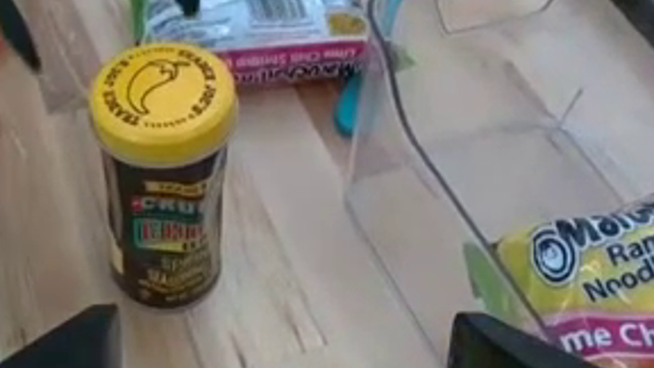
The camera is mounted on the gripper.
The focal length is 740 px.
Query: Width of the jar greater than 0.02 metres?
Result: yes
